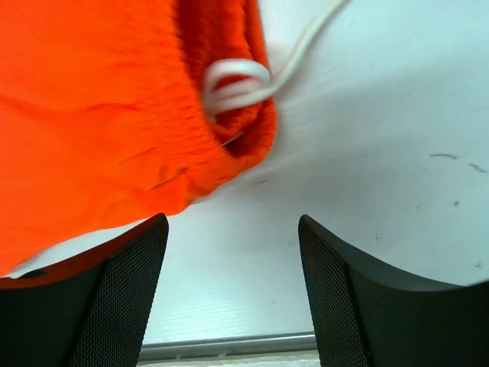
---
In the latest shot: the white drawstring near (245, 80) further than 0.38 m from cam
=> no
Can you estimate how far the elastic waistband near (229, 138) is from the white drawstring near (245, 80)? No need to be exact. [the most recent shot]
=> 0.03 m
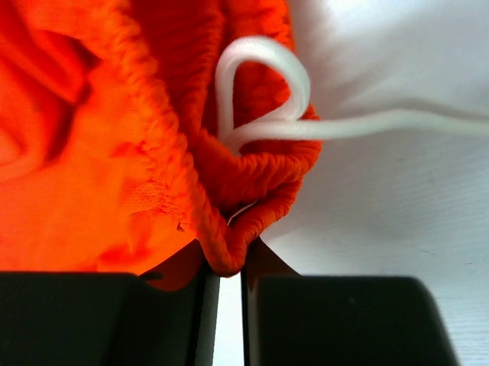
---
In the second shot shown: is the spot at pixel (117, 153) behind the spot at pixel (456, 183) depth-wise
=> yes
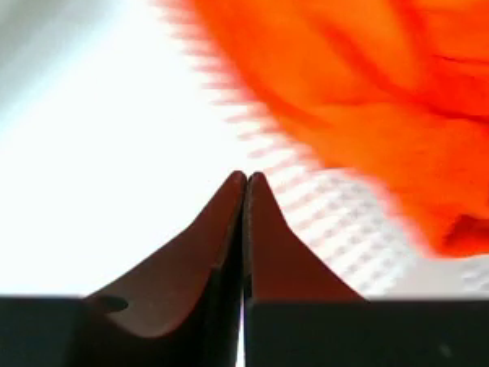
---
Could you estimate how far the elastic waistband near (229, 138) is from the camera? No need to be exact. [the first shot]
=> 0.18 m
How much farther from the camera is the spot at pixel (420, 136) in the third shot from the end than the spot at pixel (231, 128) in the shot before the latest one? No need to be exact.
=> 0.05 m
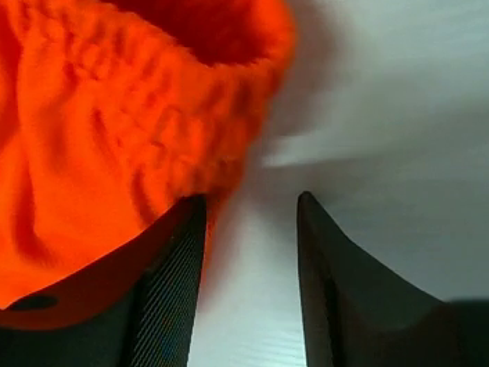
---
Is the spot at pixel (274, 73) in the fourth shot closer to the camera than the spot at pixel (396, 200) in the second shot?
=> yes
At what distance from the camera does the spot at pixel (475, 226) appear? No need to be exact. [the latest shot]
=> 0.12 m
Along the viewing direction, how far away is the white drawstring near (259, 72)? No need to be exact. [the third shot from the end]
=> 0.13 m
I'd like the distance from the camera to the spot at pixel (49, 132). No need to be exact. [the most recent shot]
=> 0.16 m
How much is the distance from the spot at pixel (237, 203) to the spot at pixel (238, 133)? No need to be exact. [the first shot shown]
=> 0.06 m
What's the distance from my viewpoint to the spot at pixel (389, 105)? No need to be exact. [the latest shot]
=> 0.12 m
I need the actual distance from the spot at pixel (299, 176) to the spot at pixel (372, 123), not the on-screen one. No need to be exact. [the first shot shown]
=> 0.06 m
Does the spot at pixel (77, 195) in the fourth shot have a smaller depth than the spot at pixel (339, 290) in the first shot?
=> no
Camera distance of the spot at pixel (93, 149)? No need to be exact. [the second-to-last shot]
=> 0.49 m
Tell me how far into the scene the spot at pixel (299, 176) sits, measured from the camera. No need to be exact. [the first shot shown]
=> 0.21 m
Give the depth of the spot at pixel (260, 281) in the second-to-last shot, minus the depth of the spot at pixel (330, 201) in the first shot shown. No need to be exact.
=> -0.13 m
